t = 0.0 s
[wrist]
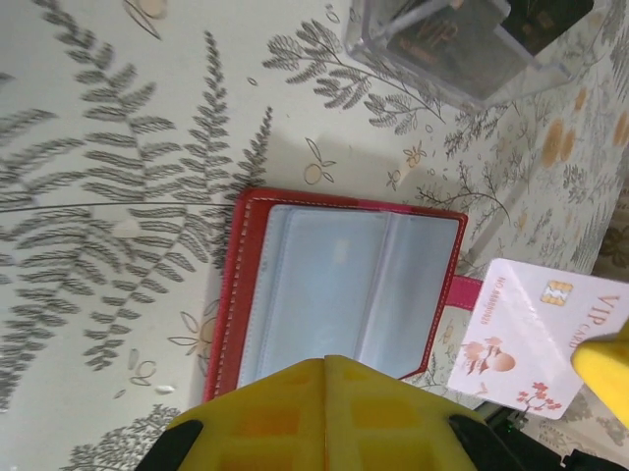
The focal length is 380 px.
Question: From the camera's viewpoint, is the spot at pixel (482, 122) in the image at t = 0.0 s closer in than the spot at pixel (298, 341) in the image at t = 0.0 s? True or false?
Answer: false

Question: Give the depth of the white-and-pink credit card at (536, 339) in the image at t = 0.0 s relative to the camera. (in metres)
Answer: 0.166 m

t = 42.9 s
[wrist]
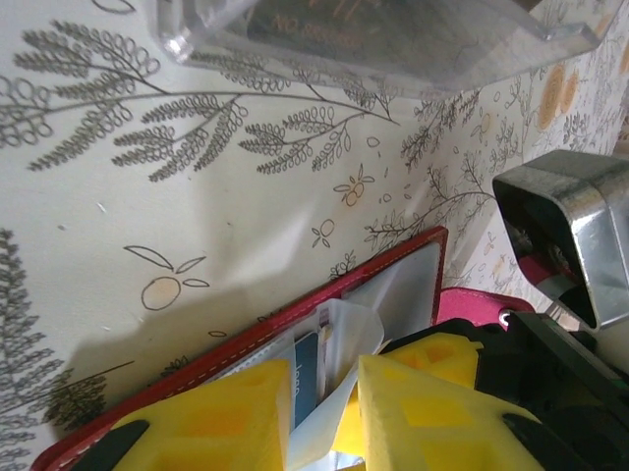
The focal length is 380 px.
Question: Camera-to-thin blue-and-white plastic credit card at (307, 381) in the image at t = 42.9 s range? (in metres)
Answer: 0.124 m

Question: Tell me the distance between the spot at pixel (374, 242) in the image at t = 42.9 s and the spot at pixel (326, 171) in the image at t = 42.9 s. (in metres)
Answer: 0.041 m

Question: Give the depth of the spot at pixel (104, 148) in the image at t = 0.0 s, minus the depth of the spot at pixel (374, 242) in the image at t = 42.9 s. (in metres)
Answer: -0.044 m

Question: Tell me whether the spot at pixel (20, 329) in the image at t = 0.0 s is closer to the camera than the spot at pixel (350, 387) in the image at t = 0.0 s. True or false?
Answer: false

